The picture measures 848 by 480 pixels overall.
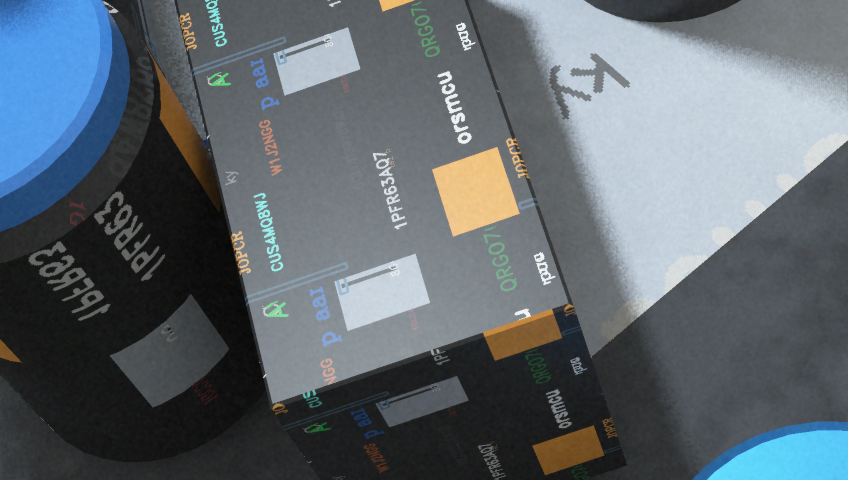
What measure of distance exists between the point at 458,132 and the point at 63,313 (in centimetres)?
10.0

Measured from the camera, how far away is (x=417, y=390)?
1.388 feet

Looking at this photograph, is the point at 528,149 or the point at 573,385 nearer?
the point at 573,385

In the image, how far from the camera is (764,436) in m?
0.447

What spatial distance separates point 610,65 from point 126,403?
0.172 meters

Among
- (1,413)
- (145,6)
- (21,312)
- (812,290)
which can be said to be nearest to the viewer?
(21,312)

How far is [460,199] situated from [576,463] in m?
0.087

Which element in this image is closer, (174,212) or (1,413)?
(174,212)

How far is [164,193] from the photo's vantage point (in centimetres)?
43.8

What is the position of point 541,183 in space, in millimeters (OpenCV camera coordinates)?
(33, -16, 533)

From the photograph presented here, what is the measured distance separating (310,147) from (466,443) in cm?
7.9

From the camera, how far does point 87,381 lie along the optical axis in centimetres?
46.7

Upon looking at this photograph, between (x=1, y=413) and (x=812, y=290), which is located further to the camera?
(x=1, y=413)

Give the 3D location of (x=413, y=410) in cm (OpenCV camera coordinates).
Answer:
(-0.2, 3.9, 43.1)

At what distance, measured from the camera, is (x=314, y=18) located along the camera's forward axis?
46.3cm

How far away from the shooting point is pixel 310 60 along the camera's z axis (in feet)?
1.499

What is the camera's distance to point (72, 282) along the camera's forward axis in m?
0.430

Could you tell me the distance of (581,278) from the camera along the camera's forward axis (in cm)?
51.5

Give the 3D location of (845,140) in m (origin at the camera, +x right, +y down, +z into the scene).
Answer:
(0.115, -0.027, 0.518)

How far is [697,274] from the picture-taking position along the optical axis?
508mm

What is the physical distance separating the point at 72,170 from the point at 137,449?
0.385 feet

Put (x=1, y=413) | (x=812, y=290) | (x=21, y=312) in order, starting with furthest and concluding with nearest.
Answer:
(x=1, y=413), (x=812, y=290), (x=21, y=312)
